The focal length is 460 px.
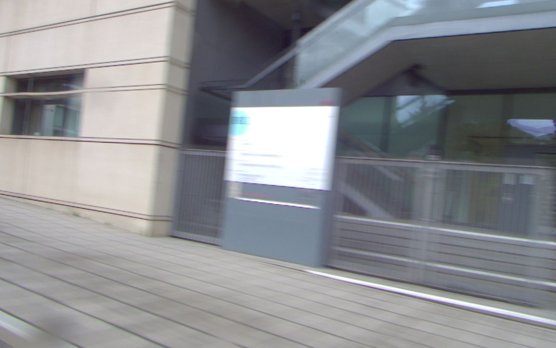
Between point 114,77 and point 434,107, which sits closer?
point 114,77

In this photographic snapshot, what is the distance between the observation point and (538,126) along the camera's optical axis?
12831 mm

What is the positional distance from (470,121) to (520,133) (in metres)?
2.08

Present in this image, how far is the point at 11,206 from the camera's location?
12.7 metres

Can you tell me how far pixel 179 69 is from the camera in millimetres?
10918

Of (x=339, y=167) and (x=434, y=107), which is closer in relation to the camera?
(x=339, y=167)

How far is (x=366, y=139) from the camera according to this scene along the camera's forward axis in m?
17.0

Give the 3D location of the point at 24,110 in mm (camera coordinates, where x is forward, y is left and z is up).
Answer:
(15410, 7905, 1892)

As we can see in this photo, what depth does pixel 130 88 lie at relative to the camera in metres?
11.3

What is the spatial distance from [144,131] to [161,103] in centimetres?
75

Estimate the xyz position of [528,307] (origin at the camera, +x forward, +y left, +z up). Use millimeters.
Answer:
(6332, -3614, -1843)

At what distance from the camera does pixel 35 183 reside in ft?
44.0

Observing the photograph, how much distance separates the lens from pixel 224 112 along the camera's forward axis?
589 inches

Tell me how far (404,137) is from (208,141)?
6049mm

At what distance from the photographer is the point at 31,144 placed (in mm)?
13638

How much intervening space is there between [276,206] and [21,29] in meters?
10.5

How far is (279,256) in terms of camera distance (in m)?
8.74

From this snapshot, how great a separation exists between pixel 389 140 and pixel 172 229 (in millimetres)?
7289

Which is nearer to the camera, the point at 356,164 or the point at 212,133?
the point at 356,164

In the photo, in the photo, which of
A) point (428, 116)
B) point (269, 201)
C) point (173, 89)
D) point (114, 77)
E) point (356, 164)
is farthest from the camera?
point (428, 116)

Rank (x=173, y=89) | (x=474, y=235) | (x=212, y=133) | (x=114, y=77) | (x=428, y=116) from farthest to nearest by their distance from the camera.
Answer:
(x=428, y=116), (x=212, y=133), (x=114, y=77), (x=173, y=89), (x=474, y=235)

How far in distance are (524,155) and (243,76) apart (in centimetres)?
894

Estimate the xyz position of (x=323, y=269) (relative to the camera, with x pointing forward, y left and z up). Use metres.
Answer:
(8.22, -0.82, -1.64)
